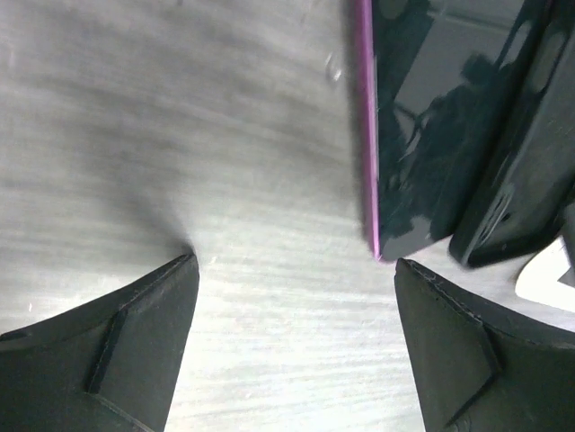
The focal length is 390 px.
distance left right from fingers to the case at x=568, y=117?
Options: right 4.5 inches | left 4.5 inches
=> right 4.5 inches
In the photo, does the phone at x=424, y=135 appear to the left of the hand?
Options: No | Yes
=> No
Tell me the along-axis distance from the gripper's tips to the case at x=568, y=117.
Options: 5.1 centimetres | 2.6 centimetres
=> 5.1 centimetres
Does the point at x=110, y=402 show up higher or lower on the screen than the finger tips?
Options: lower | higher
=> lower
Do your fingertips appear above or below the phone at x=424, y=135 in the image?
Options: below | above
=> below
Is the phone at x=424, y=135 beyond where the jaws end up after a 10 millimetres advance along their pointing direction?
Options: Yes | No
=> Yes
